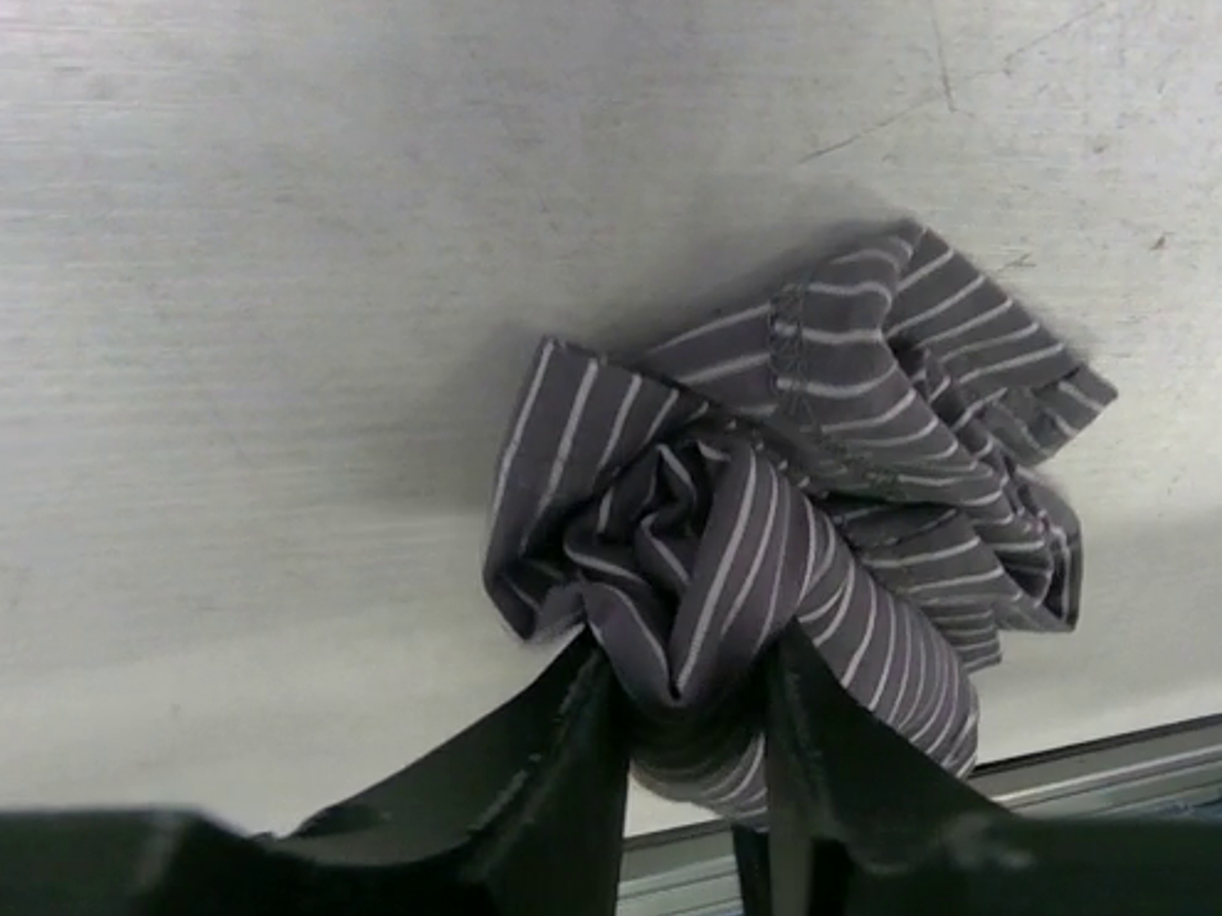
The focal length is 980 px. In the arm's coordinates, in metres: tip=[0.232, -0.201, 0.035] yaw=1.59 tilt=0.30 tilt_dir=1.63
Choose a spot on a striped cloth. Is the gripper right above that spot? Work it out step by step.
Striped cloth: pixel (815, 458)
Where the gripper would land: (702, 629)
Gap right in the picture ~ 0.021 m
Gap up in the picture ~ 0.019 m
Picture right, in the arm's axes = (cos(yaw), sin(yaw)) = (cos(1.59), sin(1.59)) = (-0.019, 1.000)
Picture up, in the arm's axes = (-sin(yaw), cos(yaw)) = (-1.000, -0.019)
Move = gap right * picture right + gap up * picture up = 0.021 * (-0.019, 1.000) + 0.019 * (-1.000, -0.019) = (-0.019, 0.021) m
Goal = tip + move = (0.232, -0.201) + (-0.019, 0.021) = (0.213, -0.180) m
Length of the move = sqrt((-0.019)**2 + 0.021**2) = 0.028 m
Lined up (within 0.02 m)? 0.028 >= 0.02, so no
